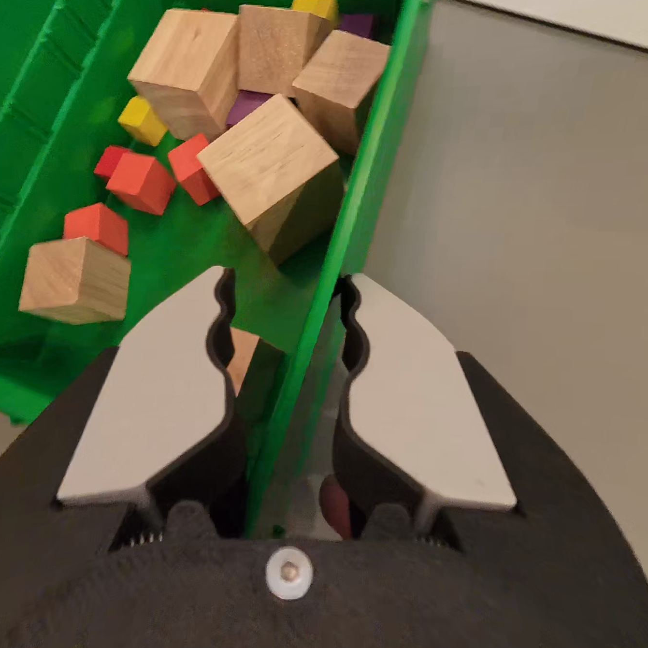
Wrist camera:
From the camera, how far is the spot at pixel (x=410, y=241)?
8.2 in.

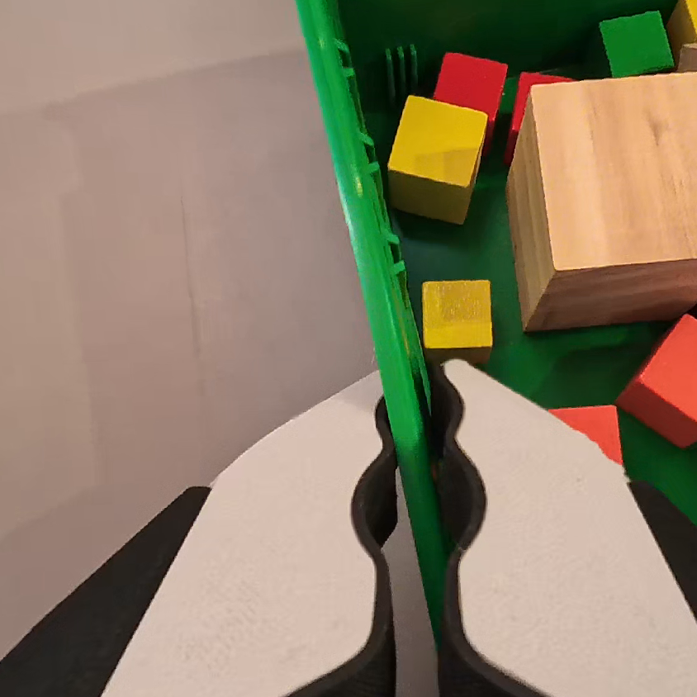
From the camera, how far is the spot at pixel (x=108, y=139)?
9.7 in.

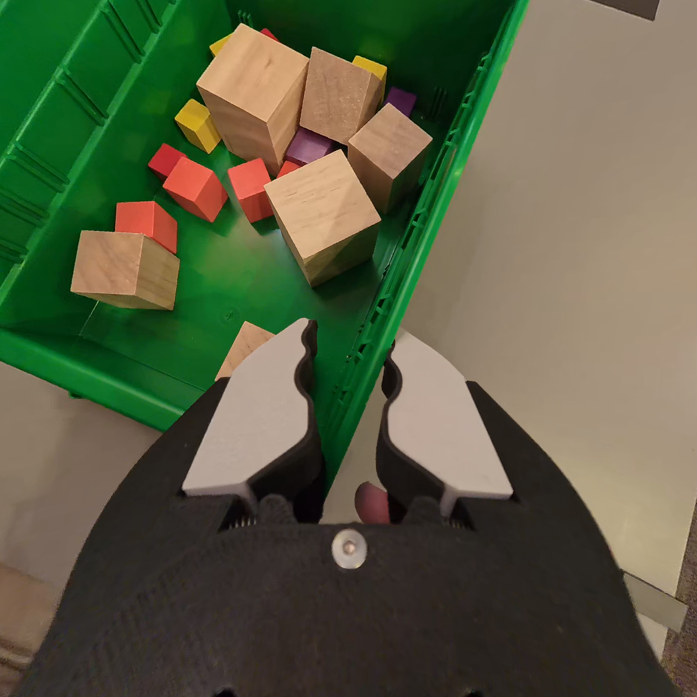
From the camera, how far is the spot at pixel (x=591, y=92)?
9.3 in.

